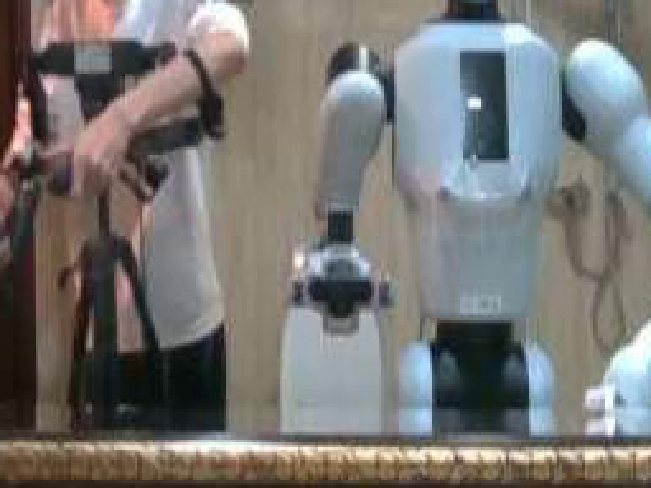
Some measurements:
depth of the point at (199, 387): 181 centimeters
the point at (16, 16)/the point at (92, 92) closer to camera: the point at (92, 92)
depth gap the point at (586, 263) vs the point at (100, 354): 143 centimeters
